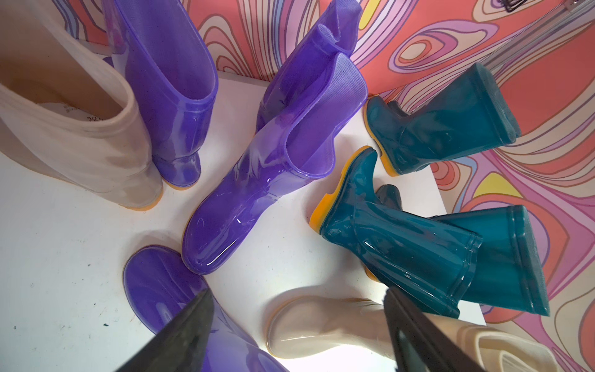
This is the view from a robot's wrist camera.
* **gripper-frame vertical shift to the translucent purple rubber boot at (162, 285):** down: 15 centimeters
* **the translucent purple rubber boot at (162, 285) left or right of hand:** left
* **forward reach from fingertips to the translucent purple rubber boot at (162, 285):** 12 centimeters
